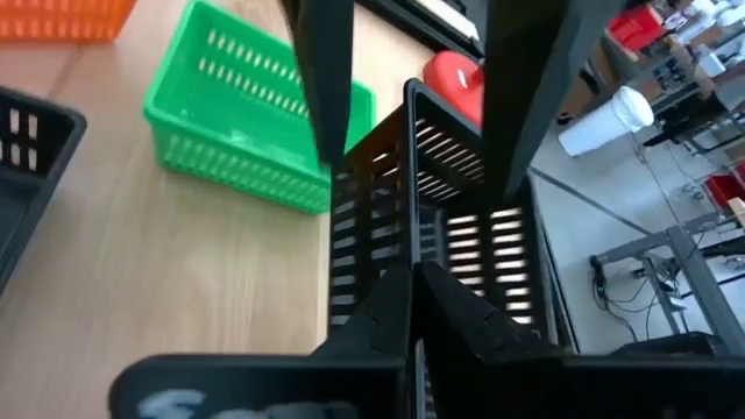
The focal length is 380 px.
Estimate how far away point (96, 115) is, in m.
0.237
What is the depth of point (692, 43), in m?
2.615
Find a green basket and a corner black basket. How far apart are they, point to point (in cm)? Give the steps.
Green basket: at (226, 109), depth ≈ 29.0 cm
Corner black basket: at (412, 215), depth ≈ 11.5 cm
Difference across the image ≈ 14.7 cm
Depth difference = 29.0 − 11.5 = 17.5 cm
Straight-line distance = √(difference across the image² + depth difference²) = √(14.7² + 17.5²) = 22.9 cm
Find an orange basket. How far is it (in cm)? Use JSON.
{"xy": [86, 21], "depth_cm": 24.0}
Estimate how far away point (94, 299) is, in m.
0.195
